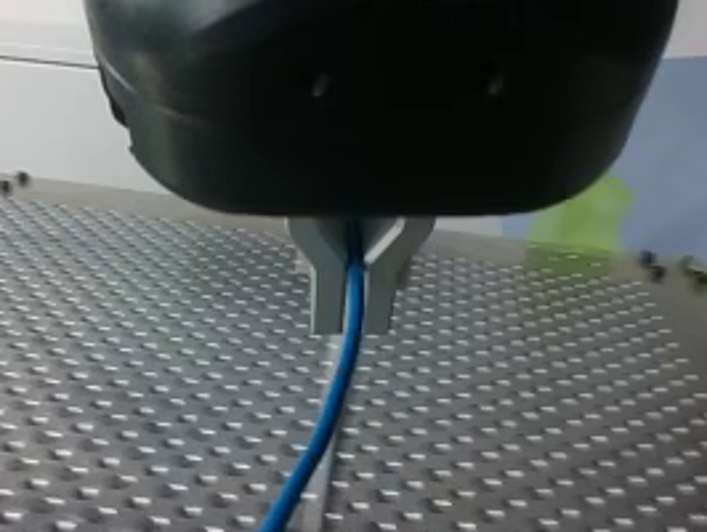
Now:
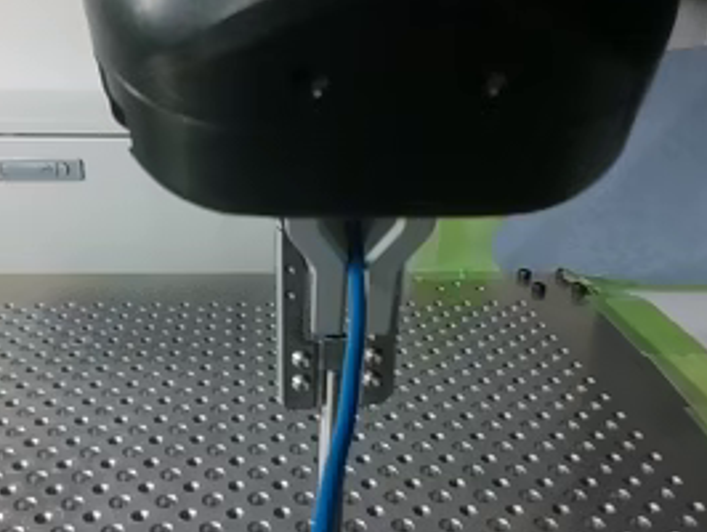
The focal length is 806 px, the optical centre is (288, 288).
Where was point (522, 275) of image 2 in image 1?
[643, 257]
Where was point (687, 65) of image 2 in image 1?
out of view
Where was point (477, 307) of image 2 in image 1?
[585, 279]
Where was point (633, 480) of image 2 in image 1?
[694, 453]
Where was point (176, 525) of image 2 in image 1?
[231, 410]
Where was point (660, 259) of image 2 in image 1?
out of view
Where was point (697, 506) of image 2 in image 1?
out of view
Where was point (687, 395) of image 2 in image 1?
out of view
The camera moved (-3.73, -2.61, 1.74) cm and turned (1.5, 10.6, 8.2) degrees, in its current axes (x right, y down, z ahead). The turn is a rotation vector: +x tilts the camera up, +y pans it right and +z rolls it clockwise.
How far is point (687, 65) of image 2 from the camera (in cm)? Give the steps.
Match in image 1: out of view, so can't triangulate
Depth by eye ≈ 102.8 cm
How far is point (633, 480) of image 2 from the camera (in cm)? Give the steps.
Match in image 1: (694, 453)
Lens distortion: small
With the camera's turn undone = (694, 453) rotated by (-1.5, -10.6, -8.2) degrees = (542, 417)
Disparity in x = 542 − 633 = -91 px
Pixels from centre = 542 − 288 = 254 px
Depth = (focal length × move right − pixels from centre × move ahead) / disparity = (806 × (-3.73) − 254 × 1.74) / (-91) = (-3006.38 − 441.96) / (-91) = -3448.34 / (-91) = 37.9 cm
